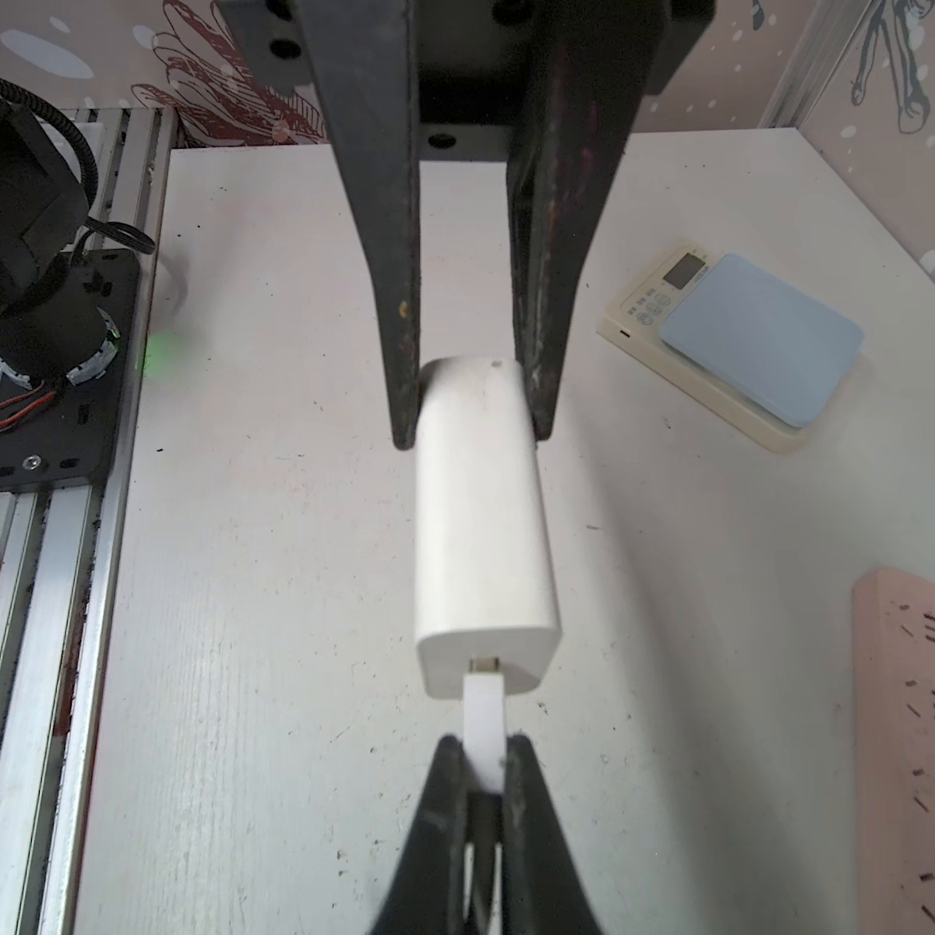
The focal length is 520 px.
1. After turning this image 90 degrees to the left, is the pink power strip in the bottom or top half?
Top
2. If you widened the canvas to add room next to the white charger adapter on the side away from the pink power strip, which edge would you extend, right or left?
Left
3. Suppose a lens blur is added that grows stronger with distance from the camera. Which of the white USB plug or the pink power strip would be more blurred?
The pink power strip
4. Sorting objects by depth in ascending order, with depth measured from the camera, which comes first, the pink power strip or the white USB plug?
The white USB plug
